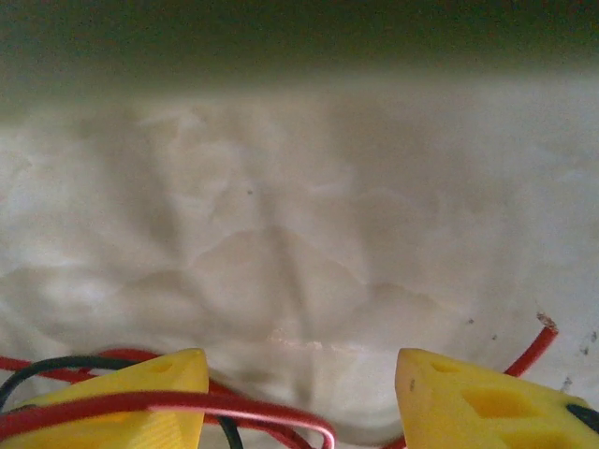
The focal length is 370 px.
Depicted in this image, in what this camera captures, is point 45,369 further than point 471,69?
Yes

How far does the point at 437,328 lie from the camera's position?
0.327 feet

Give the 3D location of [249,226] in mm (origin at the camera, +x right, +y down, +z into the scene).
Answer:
(-13, 0, 97)

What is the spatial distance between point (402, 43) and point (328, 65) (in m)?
0.017

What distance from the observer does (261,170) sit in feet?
0.305

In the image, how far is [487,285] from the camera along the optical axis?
95 mm

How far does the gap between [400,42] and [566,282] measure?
7.3 cm

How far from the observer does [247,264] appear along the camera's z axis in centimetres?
10.0

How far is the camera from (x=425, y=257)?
0.095m

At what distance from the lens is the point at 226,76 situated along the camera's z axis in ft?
0.288

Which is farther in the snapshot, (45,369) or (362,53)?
(45,369)

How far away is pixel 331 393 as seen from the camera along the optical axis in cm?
10.8

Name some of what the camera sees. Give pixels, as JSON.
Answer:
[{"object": "red wire", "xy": [234, 404]}]

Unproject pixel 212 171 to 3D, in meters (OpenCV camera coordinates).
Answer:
(-0.022, -0.015, 0.094)

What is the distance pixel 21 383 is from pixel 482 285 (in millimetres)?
140

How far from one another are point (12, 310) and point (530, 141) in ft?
0.491

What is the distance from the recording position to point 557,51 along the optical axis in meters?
0.081
